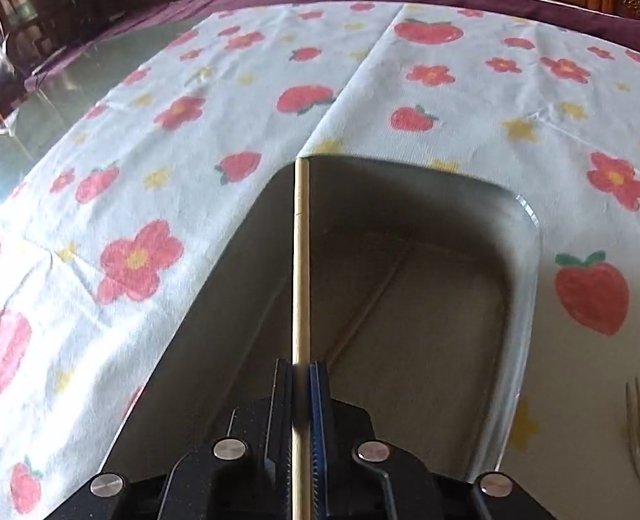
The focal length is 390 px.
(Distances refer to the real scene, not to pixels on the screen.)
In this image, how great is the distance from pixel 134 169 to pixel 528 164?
309 millimetres

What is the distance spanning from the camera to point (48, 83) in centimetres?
59.4

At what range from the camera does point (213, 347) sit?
0.523 feet

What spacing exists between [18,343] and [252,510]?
9.94 inches

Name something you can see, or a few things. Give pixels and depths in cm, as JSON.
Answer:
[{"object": "steel tray", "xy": [526, 254], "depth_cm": 14.8}, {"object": "pale wooden chopstick", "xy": [301, 260], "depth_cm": 14.0}]

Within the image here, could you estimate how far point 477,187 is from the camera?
16.1 cm

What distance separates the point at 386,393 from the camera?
165 mm

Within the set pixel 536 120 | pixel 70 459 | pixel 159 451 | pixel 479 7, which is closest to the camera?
pixel 159 451

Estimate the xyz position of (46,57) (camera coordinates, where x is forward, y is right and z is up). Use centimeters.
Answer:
(113.7, -108.1, 83.5)

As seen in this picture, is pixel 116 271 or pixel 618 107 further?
pixel 618 107

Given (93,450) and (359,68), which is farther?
(359,68)

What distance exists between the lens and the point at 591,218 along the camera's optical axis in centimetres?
20.1

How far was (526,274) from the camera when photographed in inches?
5.60

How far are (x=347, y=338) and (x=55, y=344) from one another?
0.612 ft

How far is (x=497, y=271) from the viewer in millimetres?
182

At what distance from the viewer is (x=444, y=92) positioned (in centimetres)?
29.8

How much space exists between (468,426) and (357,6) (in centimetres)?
53.0

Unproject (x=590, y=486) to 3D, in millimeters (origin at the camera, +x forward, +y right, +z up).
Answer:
(120, 120, -96)
